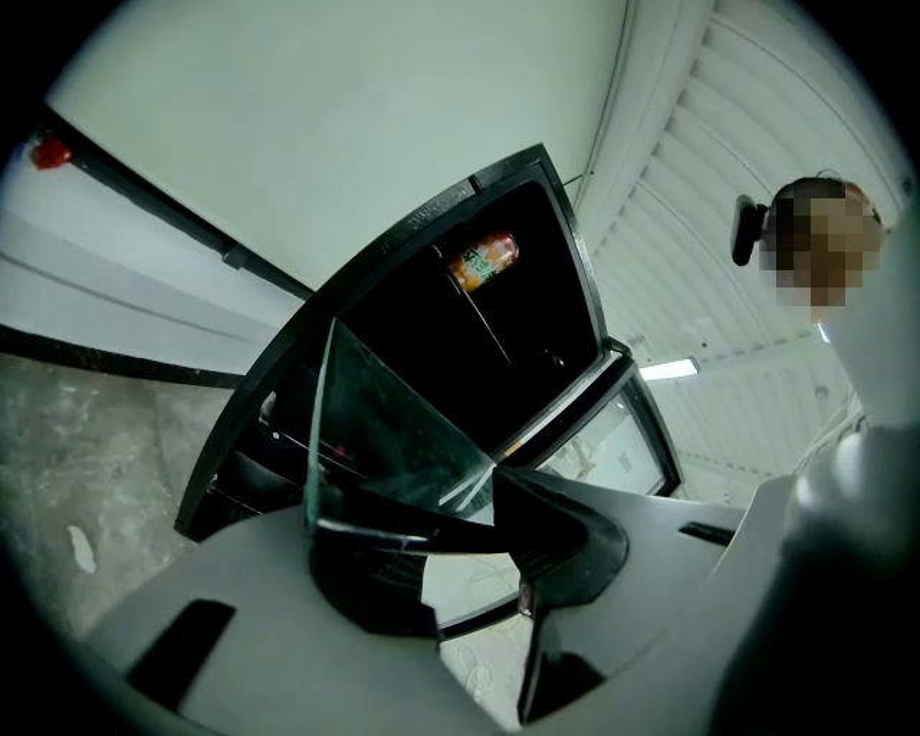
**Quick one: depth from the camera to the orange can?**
approximately 28.1 cm

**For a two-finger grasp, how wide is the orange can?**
approximately 5.0 cm

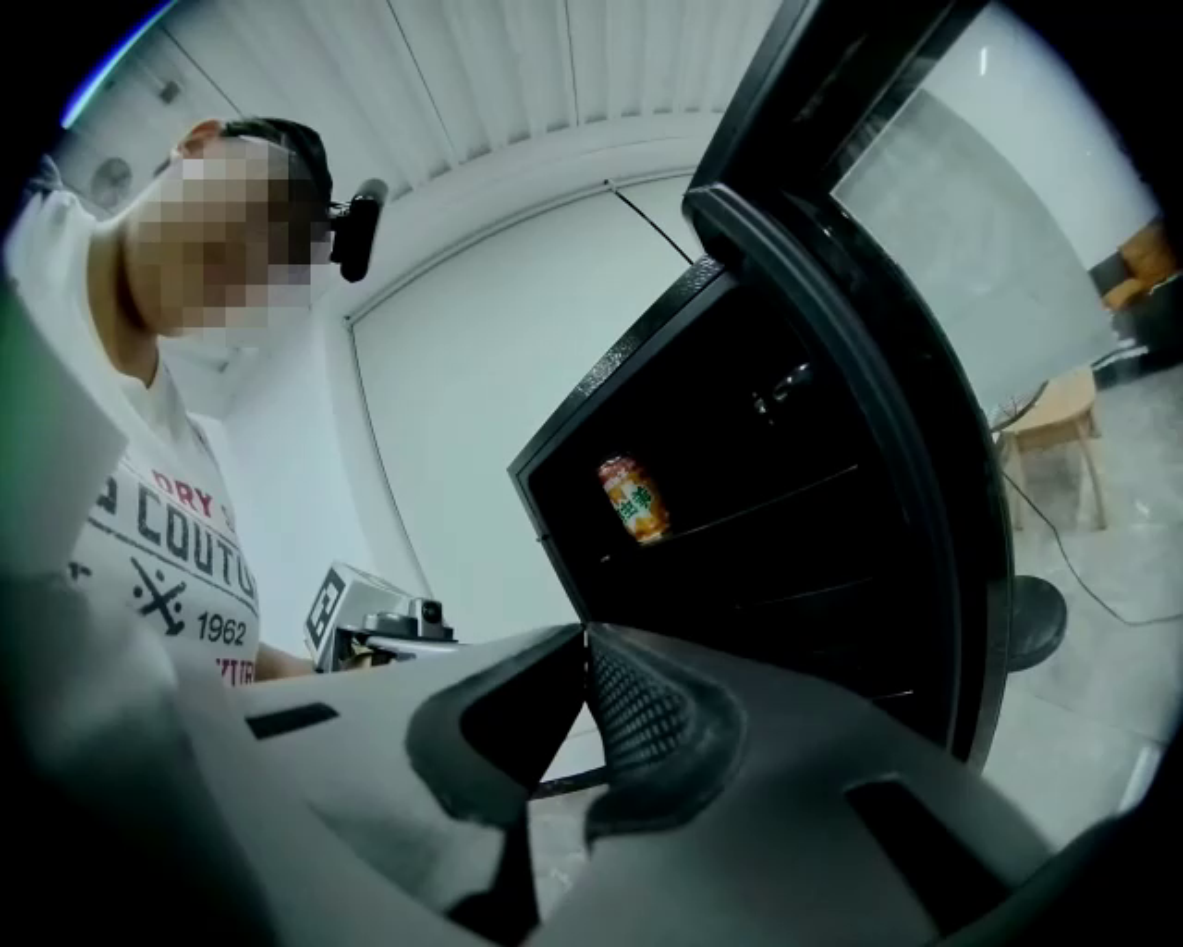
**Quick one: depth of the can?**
approximately 32.2 cm

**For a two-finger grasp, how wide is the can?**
approximately 5.4 cm

